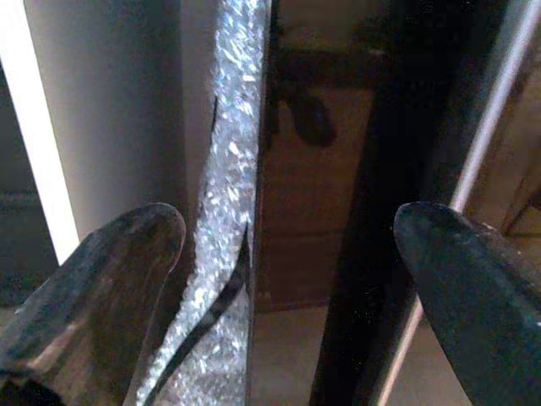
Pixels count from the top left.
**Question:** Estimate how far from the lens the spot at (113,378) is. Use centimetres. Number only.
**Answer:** 6.5

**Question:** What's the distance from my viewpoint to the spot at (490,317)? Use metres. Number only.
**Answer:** 0.063

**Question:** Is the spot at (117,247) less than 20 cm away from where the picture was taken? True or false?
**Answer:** true

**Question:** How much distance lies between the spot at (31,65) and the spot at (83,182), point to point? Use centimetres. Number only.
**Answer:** 7.7

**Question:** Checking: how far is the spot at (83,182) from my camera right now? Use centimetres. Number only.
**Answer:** 23.7

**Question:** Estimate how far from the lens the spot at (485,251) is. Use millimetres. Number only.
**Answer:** 67

